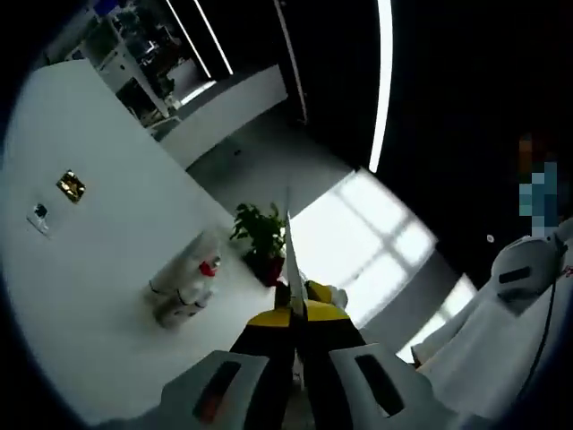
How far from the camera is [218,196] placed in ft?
10.285

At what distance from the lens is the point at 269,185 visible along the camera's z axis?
3.055m

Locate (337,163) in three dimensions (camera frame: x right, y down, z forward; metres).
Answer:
(0.802, -0.864, 3.061)

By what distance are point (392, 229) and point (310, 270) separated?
1.317 m

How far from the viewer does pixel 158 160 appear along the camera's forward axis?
73.7 centimetres

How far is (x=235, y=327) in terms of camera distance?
45.5cm

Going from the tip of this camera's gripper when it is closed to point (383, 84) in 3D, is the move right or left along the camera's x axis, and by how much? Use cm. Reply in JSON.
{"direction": "right", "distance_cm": 88.8}

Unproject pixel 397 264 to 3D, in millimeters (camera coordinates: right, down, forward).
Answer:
(1465, 682, 2229)

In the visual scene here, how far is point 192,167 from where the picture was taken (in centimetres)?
350.7

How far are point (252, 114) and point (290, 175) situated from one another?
4.107ft

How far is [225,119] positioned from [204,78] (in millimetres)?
3202

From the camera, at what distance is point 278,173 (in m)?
3.126

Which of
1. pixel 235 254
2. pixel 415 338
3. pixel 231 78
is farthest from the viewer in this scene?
pixel 231 78

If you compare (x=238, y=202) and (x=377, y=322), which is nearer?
(x=377, y=322)

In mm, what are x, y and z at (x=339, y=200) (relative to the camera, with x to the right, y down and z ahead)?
(740, -217, 2785)

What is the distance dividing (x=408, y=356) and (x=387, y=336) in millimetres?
516

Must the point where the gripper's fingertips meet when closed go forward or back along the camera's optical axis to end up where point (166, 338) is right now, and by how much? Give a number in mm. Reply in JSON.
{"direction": "forward", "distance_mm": 97}

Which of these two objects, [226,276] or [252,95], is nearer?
[226,276]

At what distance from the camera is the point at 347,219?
2.641m

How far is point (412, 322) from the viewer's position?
1824mm

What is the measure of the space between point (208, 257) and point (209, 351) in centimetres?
21.1

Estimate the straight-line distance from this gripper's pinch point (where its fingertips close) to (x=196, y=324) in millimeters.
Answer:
341

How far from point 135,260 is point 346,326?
1.304 ft

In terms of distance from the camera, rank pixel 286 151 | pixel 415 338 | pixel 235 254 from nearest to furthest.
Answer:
pixel 235 254, pixel 415 338, pixel 286 151

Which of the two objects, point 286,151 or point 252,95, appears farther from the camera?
point 286,151

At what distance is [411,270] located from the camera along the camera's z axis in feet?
7.043

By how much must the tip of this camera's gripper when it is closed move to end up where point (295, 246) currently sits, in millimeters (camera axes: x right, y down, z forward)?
(77, 394, 2483)
